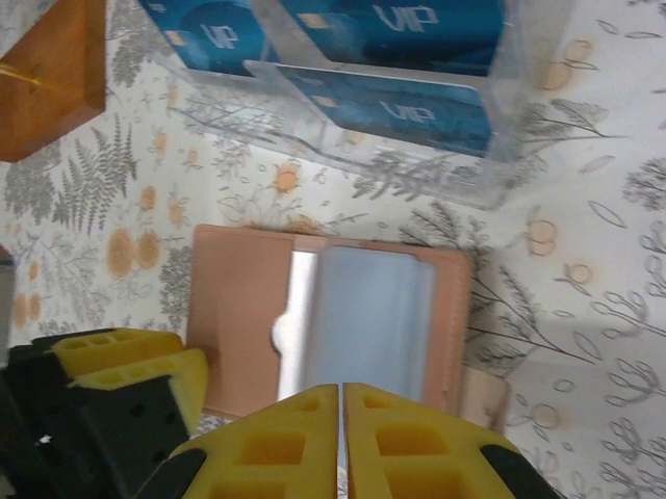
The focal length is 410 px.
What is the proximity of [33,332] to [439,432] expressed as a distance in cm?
48.9

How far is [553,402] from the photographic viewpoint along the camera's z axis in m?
0.150

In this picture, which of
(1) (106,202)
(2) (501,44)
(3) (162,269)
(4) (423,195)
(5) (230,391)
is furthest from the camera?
(1) (106,202)

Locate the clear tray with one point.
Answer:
(500, 166)

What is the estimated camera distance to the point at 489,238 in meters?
0.166

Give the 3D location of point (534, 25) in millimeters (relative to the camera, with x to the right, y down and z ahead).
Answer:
(79, -89, 159)

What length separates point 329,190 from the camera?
0.699 feet

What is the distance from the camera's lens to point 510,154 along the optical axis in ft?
0.532

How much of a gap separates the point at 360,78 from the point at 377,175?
6.1 centimetres

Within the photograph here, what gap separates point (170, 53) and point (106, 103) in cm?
9.5

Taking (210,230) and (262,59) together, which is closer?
(262,59)

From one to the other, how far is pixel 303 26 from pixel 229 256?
0.389ft

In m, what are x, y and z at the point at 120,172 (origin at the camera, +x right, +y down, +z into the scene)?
(-0.179, -0.064, 0.335)

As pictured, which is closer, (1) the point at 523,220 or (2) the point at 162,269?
(1) the point at 523,220

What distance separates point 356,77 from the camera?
14.3 centimetres

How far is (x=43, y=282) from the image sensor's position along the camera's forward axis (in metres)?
0.413

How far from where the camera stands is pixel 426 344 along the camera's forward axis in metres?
0.163

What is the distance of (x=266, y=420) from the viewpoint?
0.240 feet

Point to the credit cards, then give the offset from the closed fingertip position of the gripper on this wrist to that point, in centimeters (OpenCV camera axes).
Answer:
(401, 105), offset (2.3, -8.9, 5.7)
